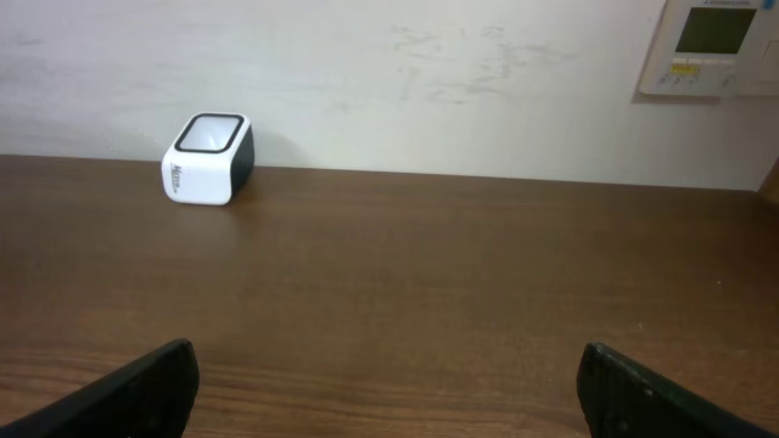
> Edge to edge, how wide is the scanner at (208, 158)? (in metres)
roughly 0.117 metres
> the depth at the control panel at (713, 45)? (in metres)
roughly 0.525 metres
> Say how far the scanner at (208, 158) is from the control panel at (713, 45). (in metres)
roughly 0.682 metres
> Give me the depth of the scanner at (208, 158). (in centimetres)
roughly 49.4 centimetres
